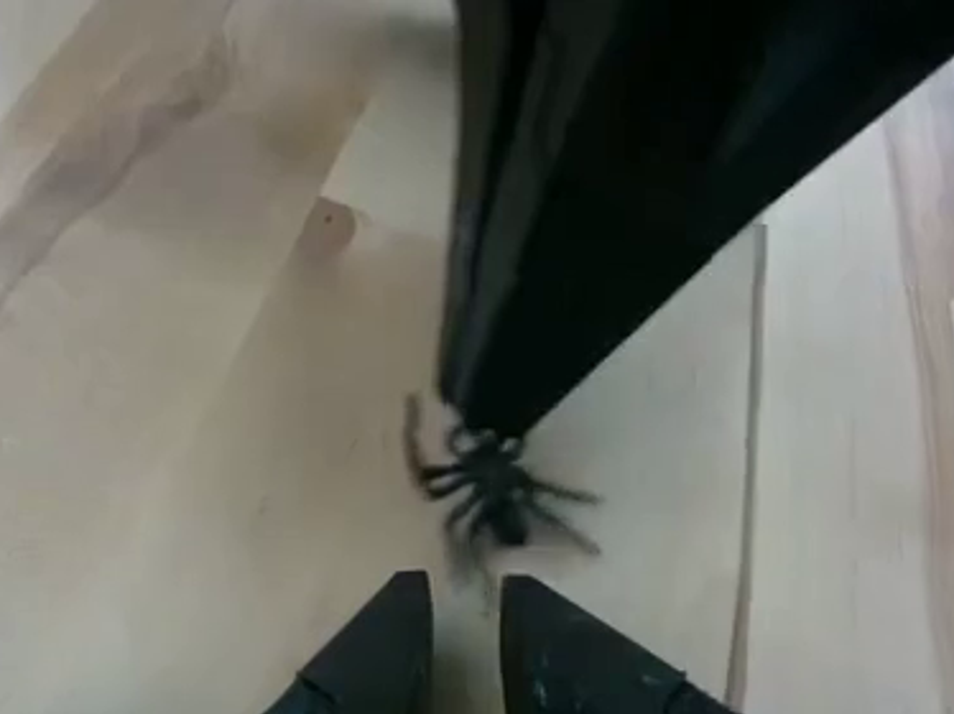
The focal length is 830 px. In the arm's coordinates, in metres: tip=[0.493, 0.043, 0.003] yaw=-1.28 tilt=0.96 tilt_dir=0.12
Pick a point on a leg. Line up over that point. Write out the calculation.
Leg: pixel (417, 442)
Spot straight below the gripper: (458, 624)
Error right in the picture ≈ -0.006 m
Error up in the picture ≈ 0.029 m
Picture right, in the arm's axes = (cos(yaw), sin(yaw)) = (cos(-1.28), sin(-1.28)) = (0.287, -0.958)
Picture up, in the arm's axes = (-sin(yaw), cos(yaw)) = (0.958, 0.287)
Move = error right × picture right + error up × picture up = -0.006 × (0.287, -0.958) + 0.029 × (0.958, 0.287) = (0.026, 0.014) m
Goal = tip + move = (0.493, 0.043) + (0.026, 0.014) = (0.519, 0.057) m
Length of the move = √(0.026² + 0.014²) = 0.030 m
Lined up before moving (within 0.02 m)? 0.030 ≥ 0.02, so no
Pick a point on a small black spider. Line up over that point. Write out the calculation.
Small black spider: pixel (493, 493)
Spot straight below the gripper: (458, 624)
Error right in the picture ≈ 0.005 m
Error up in the picture ≈ 0.020 m
Picture right, in the arm's axes = (cos(yaw), sin(yaw)) = (cos(-1.28), sin(-1.28)) = (0.287, -0.958)
Picture up, in the arm's axes = (-sin(yaw), cos(yaw)) = (0.958, 0.287)
Move = error right × picture right + error up × picture up = 0.005 × (0.287, -0.958) + 0.020 × (0.958, 0.287) = (0.021, 0.001) m
Goal = tip + move = (0.493, 0.043) + (0.021, 0.001) = (0.514, 0.044) m
Length of the move = √(0.021² + 0.001²) = 0.021 m
Lined up before moving (within 0.02 m)? 0.021 ≥ 0.02, so no
